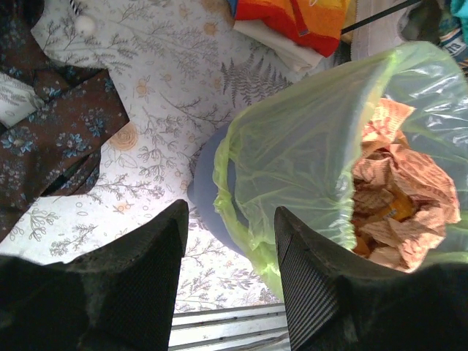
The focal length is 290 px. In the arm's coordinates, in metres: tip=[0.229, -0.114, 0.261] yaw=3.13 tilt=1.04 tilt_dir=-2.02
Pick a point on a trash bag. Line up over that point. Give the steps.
Trash bag: pixel (293, 145)
Where the gripper would land: (112, 189)
Error right in the image ≈ 0.074 m
Error up in the image ≈ 0.043 m
Image right, in the arm's axes = (cos(yaw), sin(yaw)) = (cos(3.13), sin(3.13)) = (-1.000, 0.012)
Image up, in the arm's axes = (-sin(yaw), cos(yaw)) = (-0.012, -1.000)
Move = error right × image right + error up × image up = 0.074 × (-1.000, 0.012) + 0.043 × (-0.012, -1.000) = (-0.075, -0.042) m
Target = tip + move = (0.229, -0.114) + (-0.075, -0.042) = (0.154, -0.156) m
Length of the move = √((-0.075)² + (-0.042)²) = 0.086 m
Lined up to begin with (within 0.02 m)? 0.086 ≥ 0.02, so no
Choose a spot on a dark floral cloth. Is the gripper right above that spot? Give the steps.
Dark floral cloth: pixel (51, 150)
Where the gripper would land: (112, 189)
Error right in the image ≈ -0.069 m
Error up in the image ≈ 0.043 m
Image right, in the arm's axes = (cos(yaw), sin(yaw)) = (cos(3.13), sin(3.13)) = (-1.000, 0.012)
Image up, in the arm's axes = (-sin(yaw), cos(yaw)) = (-0.012, -1.000)
Move = error right × image right + error up × image up = -0.069 × (-1.000, 0.012) + 0.043 × (-0.012, -1.000) = (0.068, -0.044) m
Target = tip + move = (0.229, -0.114) + (0.068, -0.044) = (0.297, -0.158) m
Length of the move = √(0.068² + (-0.044)²) = 0.081 m
Lined up (within 0.02 m)? 0.081 ≥ 0.02, so no
